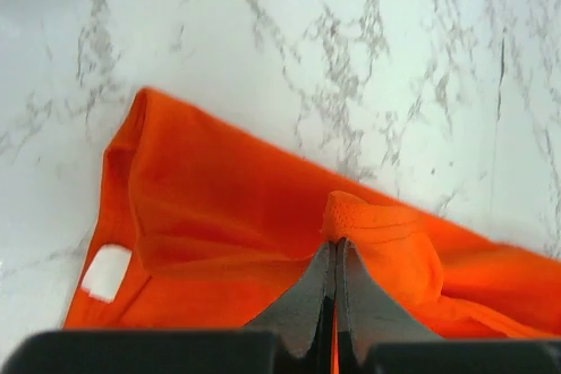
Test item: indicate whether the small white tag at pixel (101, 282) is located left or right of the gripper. left
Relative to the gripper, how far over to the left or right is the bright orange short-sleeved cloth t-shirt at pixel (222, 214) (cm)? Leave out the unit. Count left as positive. 6.8
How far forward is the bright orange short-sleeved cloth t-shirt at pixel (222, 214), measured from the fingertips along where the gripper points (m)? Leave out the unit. 0.080
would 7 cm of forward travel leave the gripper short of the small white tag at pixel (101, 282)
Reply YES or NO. NO.
